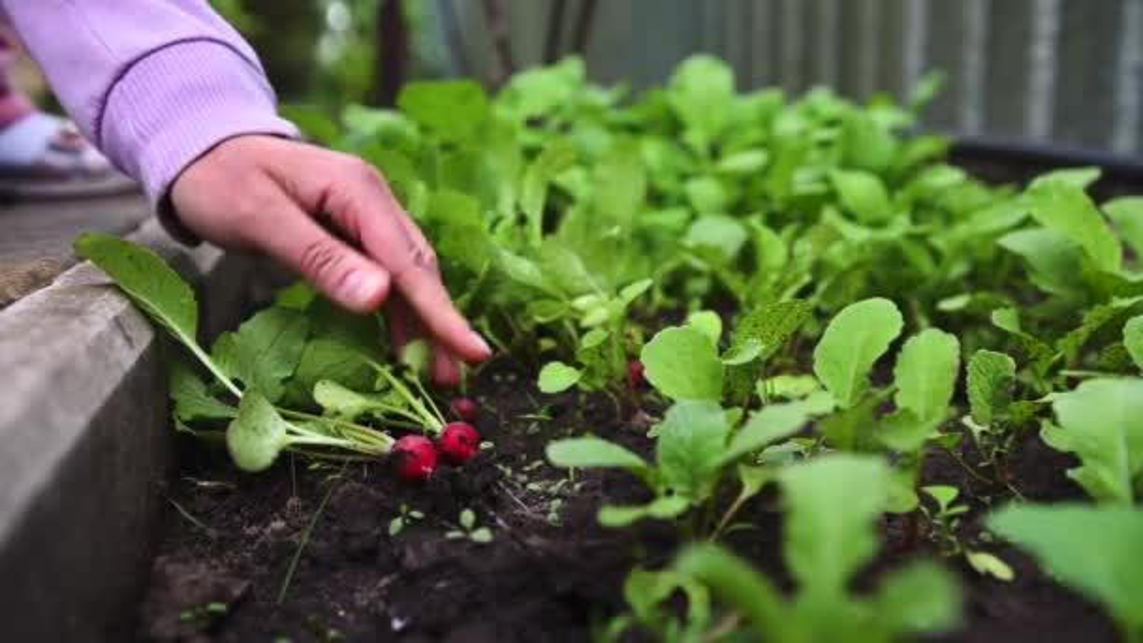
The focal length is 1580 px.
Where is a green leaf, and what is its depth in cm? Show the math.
Location: (151, 288)
Endpoints: (83, 234), (237, 392)
Apparent span = √((237 - 83)² + (392 - 234)²) = 221 px
Actual span ≈ 10.3 cm
Distance = focal length · actual span / apparent span = 1580 · 10.3 / 221 = 73.6 cm
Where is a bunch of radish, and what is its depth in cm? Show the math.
Location: (444, 446)
Endpoints: (397, 474), (476, 414)
Apparent span = √((476 - 397)² + (474 - 414)²) = 99 px
Actual span ≈ 4.6 cm
Distance = focal length · actual span / apparent span = 1580 · 4.6 / 99 = 73.4 cm
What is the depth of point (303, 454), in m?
0.746
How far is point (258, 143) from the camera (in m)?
0.763
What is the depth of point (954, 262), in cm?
96.9
